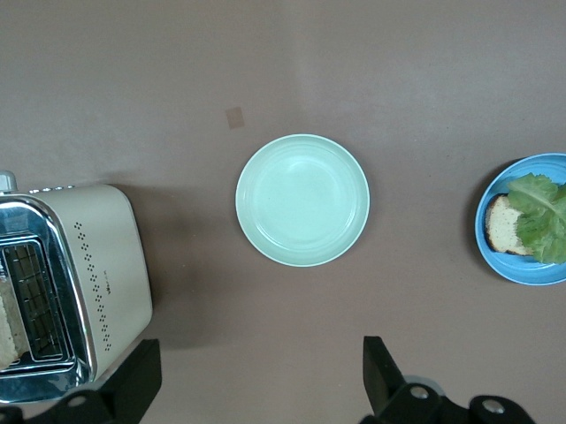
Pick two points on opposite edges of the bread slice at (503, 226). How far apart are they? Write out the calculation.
True span ~ 9.0 cm
Edge pixels: (495, 196), (510, 252)
Span in the image = sqrt((510 - 495)**2 + (252 - 196)**2) = 58 px
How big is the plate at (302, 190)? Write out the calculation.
True span ~ 19.9 cm
Edge pixels: (235, 200), (369, 200)
Span in the image = 369 - 235 = 134 px
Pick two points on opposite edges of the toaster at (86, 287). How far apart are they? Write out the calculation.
True span ~ 18.1 cm
Edge pixels: (11, 287), (149, 287)
Span in the image = 149 - 11 = 138 px
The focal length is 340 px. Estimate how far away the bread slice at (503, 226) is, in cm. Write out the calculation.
Distance = focal length * true span / span in the image = 340 * 9.0 / 58 = 52.8 cm
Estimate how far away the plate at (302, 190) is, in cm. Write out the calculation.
Distance = focal length * true span / span in the image = 340 * 19.9 / 134 = 50.5 cm
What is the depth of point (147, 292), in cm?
54.0
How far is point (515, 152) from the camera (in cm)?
50.8
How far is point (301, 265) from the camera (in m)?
0.529
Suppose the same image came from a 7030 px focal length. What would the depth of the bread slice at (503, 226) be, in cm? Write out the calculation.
Distance = focal length * true span / span in the image = 7030 * 9.0 / 58 = 1090.9 cm
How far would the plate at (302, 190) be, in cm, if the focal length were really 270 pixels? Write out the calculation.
Distance = focal length * true span / span in the image = 270 * 19.9 / 134 = 40.1 cm
